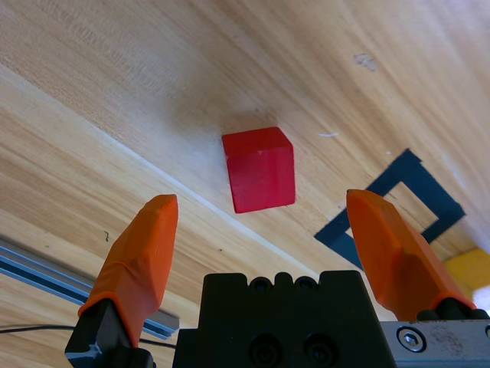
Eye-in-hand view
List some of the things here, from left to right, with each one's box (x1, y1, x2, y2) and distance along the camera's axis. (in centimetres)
1. metal rail: [0, 240, 179, 340], 21.6 cm
2. red cube: [222, 127, 296, 213], 17.6 cm
3. blue tape square: [315, 149, 465, 269], 24.1 cm
4. yellow block: [445, 249, 490, 298], 28.3 cm

